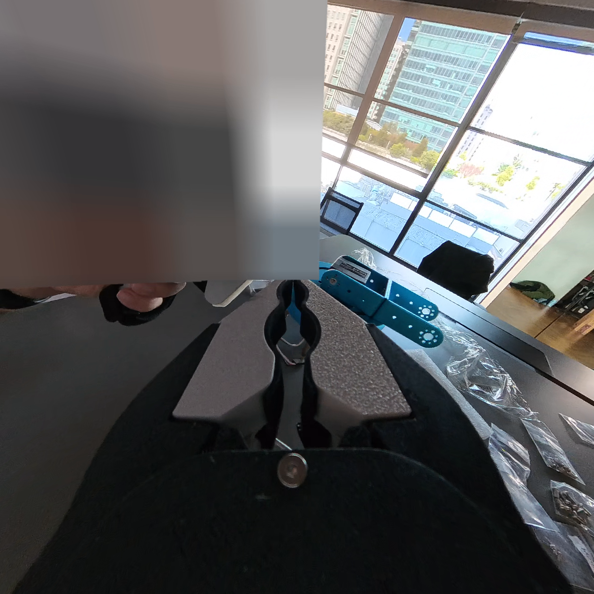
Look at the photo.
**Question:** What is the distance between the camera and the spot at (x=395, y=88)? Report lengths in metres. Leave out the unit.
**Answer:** 2.97

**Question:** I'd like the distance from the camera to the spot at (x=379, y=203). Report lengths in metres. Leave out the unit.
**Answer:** 3.47

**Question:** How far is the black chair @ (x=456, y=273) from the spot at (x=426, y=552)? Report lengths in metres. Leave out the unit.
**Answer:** 2.82

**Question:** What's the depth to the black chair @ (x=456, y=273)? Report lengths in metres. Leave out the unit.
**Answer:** 2.40

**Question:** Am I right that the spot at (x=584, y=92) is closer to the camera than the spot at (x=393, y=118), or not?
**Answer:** Yes

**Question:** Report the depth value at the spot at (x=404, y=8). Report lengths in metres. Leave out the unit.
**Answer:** 2.65

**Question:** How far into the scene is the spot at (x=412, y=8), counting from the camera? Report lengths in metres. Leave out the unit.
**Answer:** 2.61

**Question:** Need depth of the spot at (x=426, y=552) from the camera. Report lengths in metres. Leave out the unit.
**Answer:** 0.04

